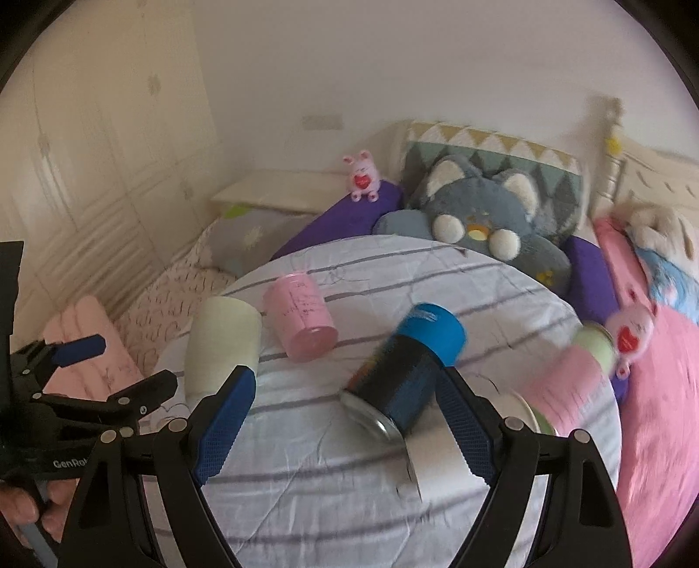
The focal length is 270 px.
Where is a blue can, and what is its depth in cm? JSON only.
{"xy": [387, 395], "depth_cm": 18.0}
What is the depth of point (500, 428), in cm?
6.9
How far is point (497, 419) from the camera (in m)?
0.073
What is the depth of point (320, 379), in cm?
25.7
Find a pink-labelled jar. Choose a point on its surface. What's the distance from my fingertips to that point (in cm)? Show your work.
Where the fingertips would meet: pixel (347, 373), depth ≈ 12.9 cm
Pink-labelled jar: pixel (295, 302), depth ≈ 25.2 cm
Forward = object depth − fingertip depth = 25.2 − 12.9 = 12.3 cm
Right of the fingertips ≈ -4.8 cm
Down from the fingertips ≈ -3.4 cm
Straight-line distance = √(forward² + right² + down²) = √(12.3² + (-4.8)² + (-3.4)²) = 13.6 cm
